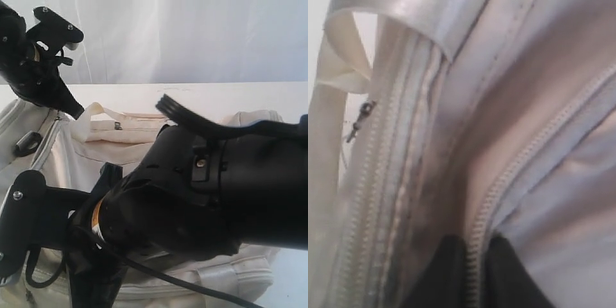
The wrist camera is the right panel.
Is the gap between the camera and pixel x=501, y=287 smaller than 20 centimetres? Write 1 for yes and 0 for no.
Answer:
1
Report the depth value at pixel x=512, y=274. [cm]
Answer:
9.5 centimetres
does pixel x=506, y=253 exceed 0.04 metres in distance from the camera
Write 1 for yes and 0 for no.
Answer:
1
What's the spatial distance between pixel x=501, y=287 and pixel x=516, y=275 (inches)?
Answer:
0.3 inches
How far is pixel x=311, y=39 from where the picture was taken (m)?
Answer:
0.240 metres
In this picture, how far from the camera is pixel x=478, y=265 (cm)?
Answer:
10.1 centimetres
